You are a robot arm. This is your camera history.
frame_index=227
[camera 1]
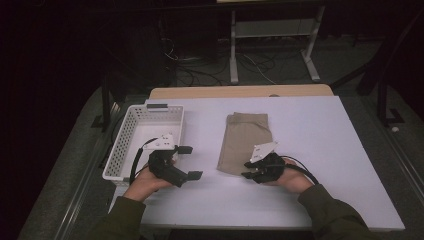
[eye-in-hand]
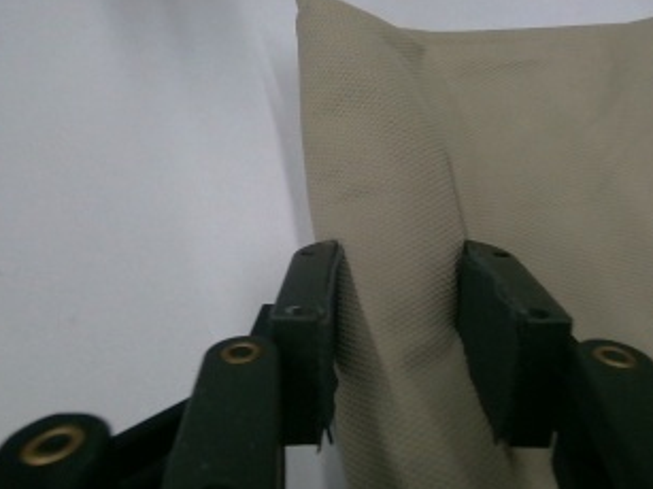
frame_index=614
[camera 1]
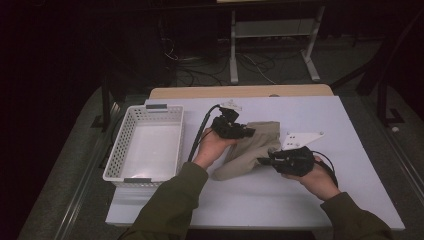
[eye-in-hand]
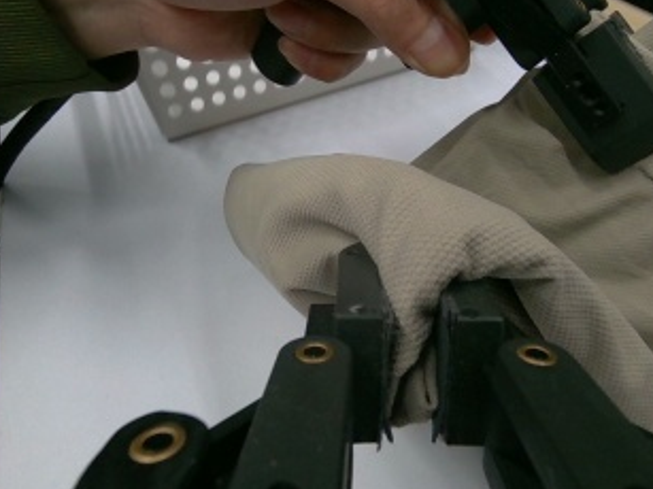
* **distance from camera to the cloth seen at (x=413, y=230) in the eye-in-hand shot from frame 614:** 8 cm
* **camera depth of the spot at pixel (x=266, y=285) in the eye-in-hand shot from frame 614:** 25 cm
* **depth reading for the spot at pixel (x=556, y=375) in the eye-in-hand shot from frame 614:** 6 cm
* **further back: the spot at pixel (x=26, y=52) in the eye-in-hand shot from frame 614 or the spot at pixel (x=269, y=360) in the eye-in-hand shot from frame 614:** the spot at pixel (x=269, y=360) in the eye-in-hand shot from frame 614
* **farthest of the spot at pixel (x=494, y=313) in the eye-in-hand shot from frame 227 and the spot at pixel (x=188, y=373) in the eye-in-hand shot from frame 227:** the spot at pixel (x=188, y=373) in the eye-in-hand shot from frame 227
